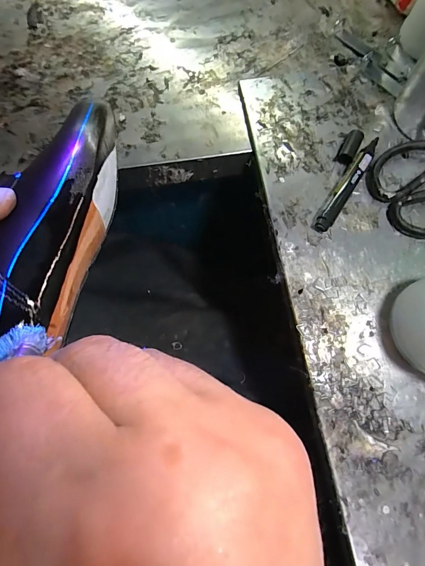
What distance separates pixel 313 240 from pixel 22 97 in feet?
1.246

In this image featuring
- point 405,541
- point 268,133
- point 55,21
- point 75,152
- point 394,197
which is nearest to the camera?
point 75,152

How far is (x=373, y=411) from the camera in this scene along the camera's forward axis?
0.936 feet

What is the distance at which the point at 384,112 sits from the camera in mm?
376

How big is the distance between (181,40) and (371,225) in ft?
1.095

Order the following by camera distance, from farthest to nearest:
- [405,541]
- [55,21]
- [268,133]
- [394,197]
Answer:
[55,21]
[268,133]
[394,197]
[405,541]

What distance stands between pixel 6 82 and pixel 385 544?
0.612 m

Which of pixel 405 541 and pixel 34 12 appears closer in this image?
pixel 405 541

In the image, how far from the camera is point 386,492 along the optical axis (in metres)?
0.268

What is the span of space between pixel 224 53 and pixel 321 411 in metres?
0.427

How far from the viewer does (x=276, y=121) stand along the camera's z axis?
37.2 cm

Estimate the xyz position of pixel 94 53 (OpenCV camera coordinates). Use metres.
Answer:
(-0.149, -0.289, 0.409)

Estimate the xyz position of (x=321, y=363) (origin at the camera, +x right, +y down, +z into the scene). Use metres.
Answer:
(0.099, 0.073, 0.296)

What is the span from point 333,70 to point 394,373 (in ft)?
1.158

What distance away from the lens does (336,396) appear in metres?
0.288

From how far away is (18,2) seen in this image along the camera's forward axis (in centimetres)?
44.2

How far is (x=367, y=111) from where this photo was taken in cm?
37.5

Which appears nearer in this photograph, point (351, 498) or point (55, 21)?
point (351, 498)

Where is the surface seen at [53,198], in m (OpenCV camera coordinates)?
(-0.094, -0.050, 0.193)

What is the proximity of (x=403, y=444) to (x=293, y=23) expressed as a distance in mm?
509

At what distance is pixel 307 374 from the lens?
0.975ft

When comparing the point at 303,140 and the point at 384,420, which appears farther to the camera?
the point at 303,140

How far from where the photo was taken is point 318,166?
355 mm
